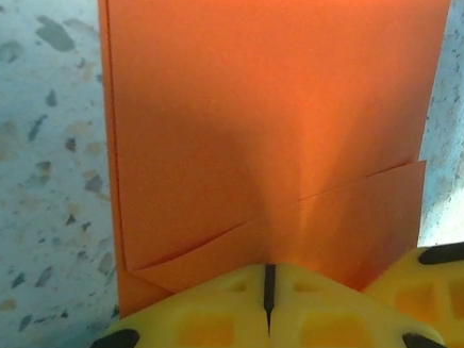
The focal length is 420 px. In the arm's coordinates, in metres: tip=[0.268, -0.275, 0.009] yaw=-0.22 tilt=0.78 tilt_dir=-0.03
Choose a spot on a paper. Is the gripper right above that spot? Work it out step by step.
Paper: pixel (275, 9)
Where the gripper would land: (263, 281)
Error right in the picture ≈ 0.003 m
Error up in the picture ≈ 0.060 m
Picture right, in the arm's axes = (cos(yaw), sin(yaw)) = (cos(-0.22), sin(-0.22)) = (0.976, -0.218)
Picture up, in the arm's axes = (-sin(yaw), cos(yaw)) = (0.218, 0.976)
Move = error right × picture right + error up × picture up = 0.003 × (0.976, -0.218) + 0.060 × (0.218, 0.976) = (0.016, 0.058) m
Goal = tip + move = (0.268, -0.275) + (0.016, 0.058) = (0.284, -0.217) m
Length of the move = √(0.016² + 0.058²) = 0.060 m
Lined up (within 0.02 m)? 0.060 ≥ 0.02, so no
